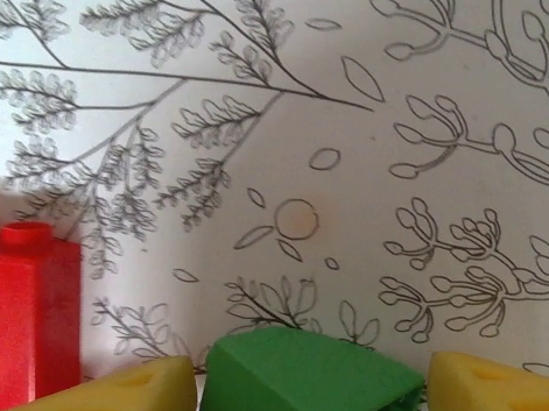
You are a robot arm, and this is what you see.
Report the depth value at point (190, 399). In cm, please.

9.1 cm

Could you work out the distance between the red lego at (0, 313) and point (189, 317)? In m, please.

0.036 m

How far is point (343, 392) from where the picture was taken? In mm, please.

81 mm

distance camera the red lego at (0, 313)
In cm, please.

9.3 cm

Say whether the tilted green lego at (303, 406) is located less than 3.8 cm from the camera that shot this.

no

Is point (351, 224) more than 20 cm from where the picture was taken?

no

